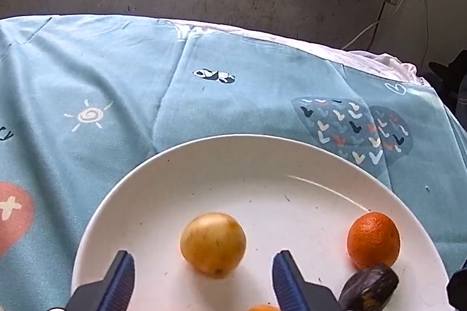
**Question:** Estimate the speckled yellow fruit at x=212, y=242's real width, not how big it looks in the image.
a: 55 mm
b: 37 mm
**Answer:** b

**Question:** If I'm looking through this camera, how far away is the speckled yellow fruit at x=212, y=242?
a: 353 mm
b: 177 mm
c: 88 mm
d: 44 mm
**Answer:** b

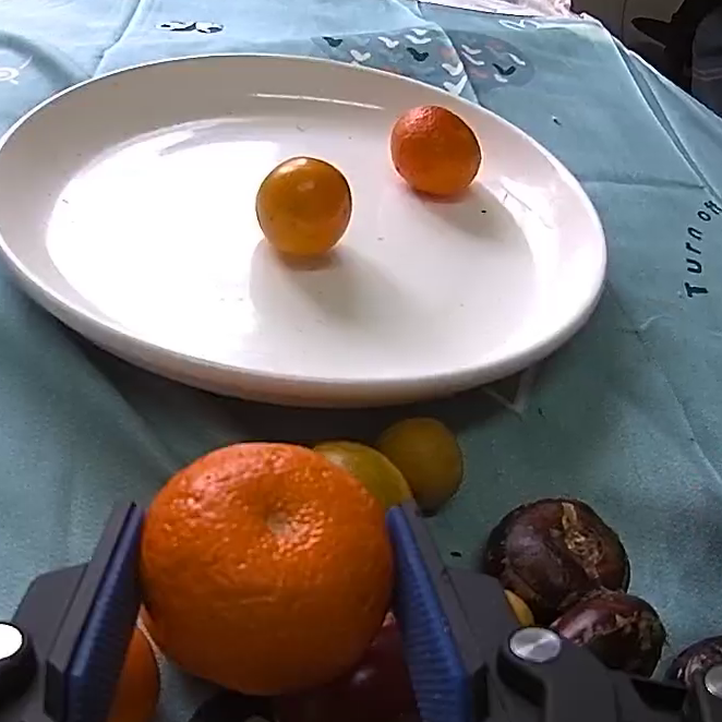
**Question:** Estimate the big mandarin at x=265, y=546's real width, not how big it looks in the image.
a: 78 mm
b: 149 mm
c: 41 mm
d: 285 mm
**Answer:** c

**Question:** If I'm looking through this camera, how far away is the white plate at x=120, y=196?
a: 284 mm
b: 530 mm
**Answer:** a

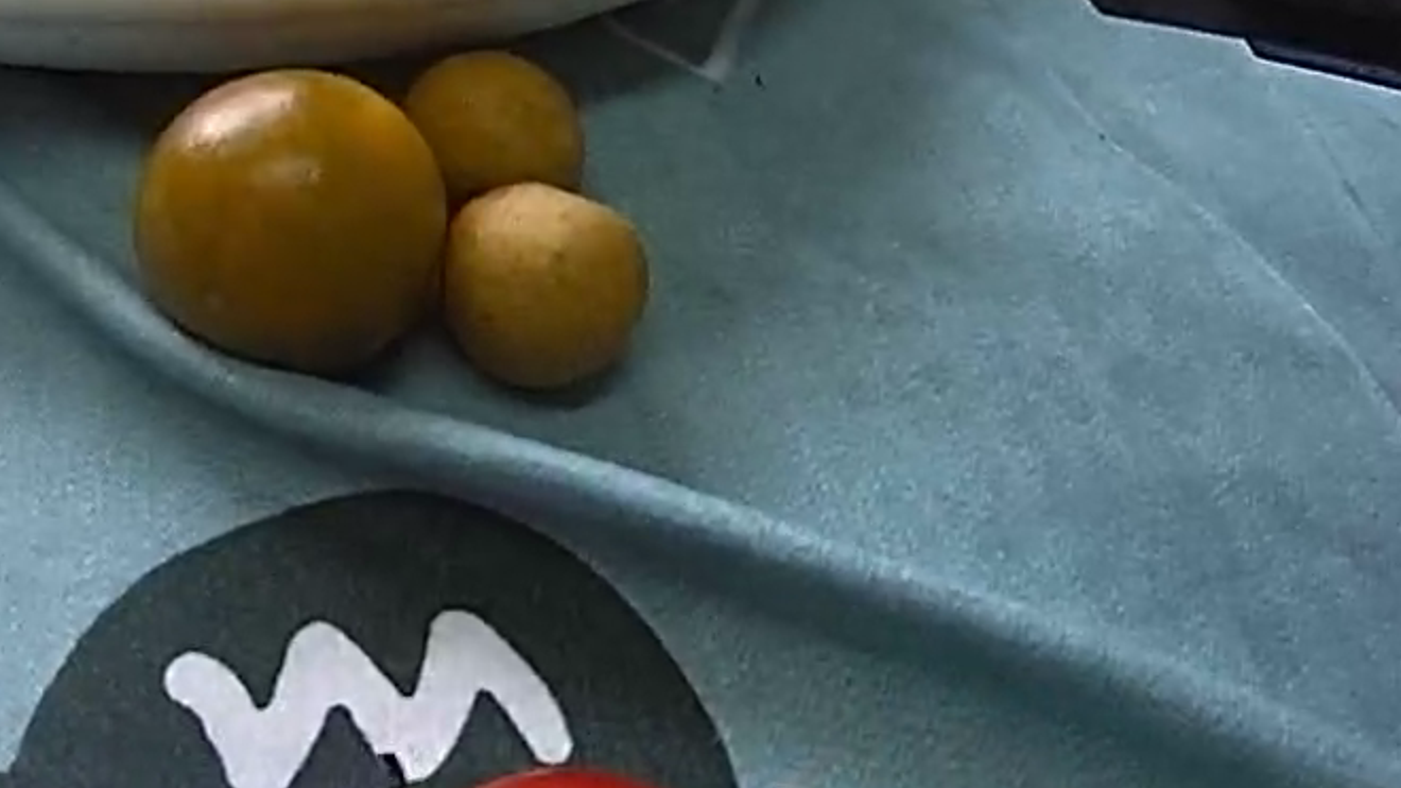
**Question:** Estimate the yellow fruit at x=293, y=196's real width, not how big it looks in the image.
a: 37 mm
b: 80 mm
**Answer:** a

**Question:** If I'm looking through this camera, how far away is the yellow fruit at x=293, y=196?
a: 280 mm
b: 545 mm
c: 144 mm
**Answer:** c

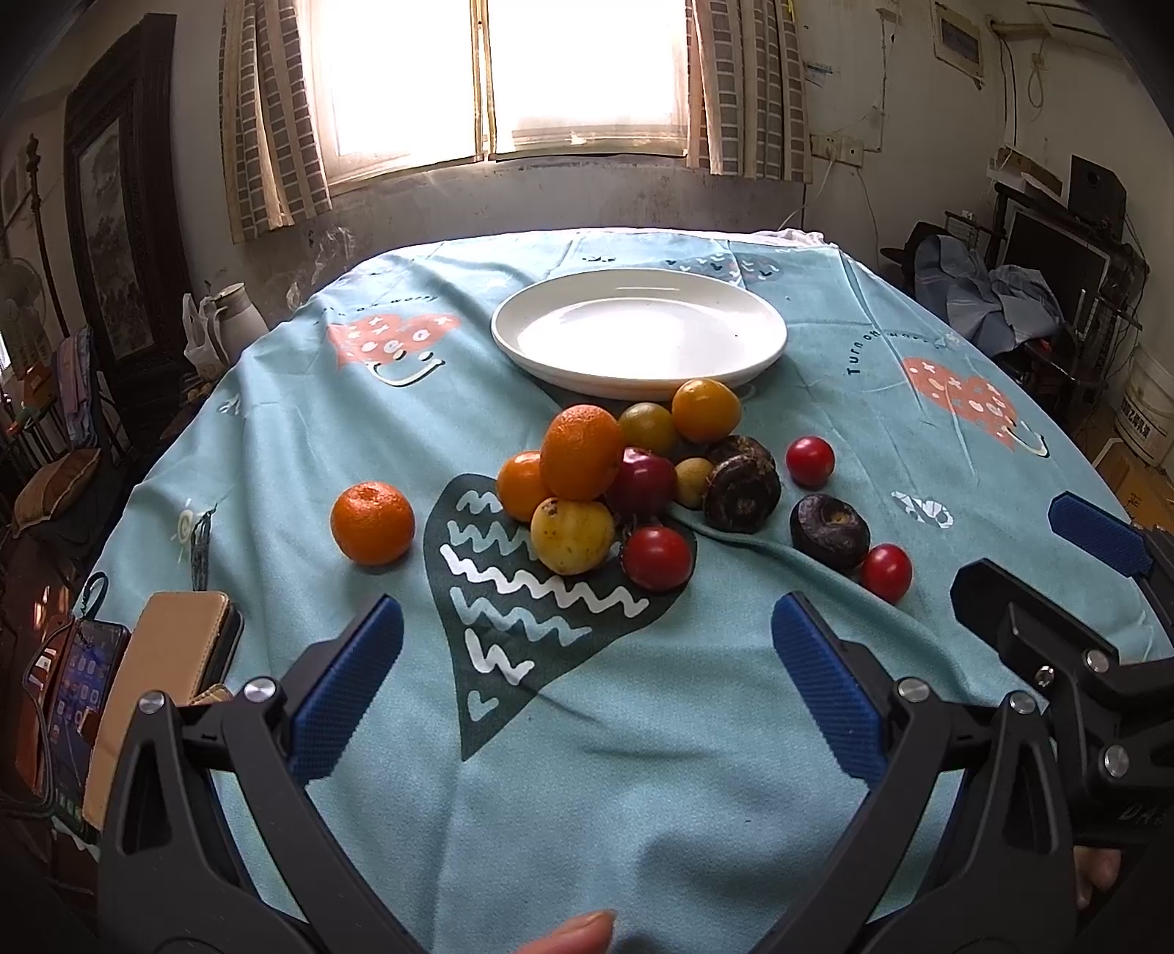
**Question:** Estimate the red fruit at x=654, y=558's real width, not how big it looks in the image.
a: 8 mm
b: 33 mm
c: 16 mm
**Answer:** b

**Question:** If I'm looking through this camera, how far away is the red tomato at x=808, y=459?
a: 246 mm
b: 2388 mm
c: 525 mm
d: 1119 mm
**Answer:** a

